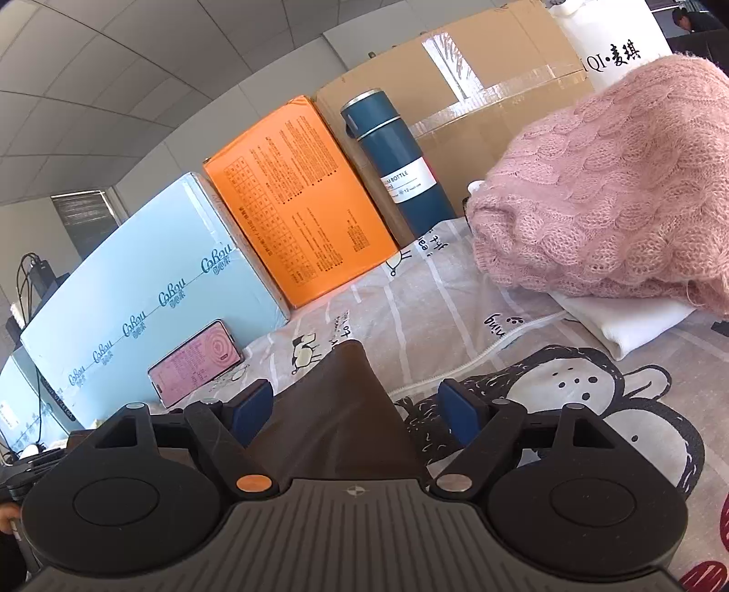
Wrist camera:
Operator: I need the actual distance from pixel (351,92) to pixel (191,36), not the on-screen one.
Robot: approx. 262.2 cm
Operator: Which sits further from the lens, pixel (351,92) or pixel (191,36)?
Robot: pixel (191,36)
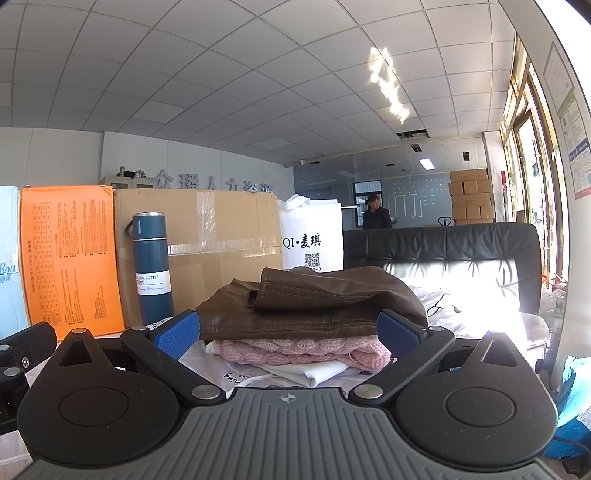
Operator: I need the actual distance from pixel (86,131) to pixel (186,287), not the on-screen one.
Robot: approx. 394.0 cm
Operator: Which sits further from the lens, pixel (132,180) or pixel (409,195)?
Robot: pixel (409,195)
